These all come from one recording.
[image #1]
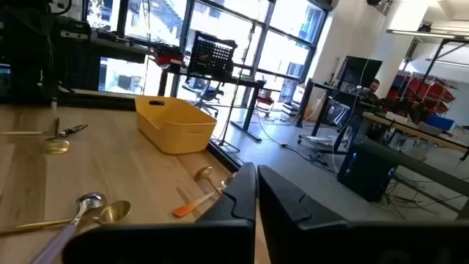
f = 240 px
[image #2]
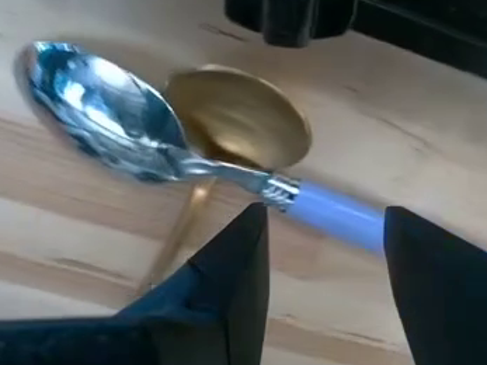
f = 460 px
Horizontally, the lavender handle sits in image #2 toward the right.
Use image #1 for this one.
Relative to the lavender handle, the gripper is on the right.
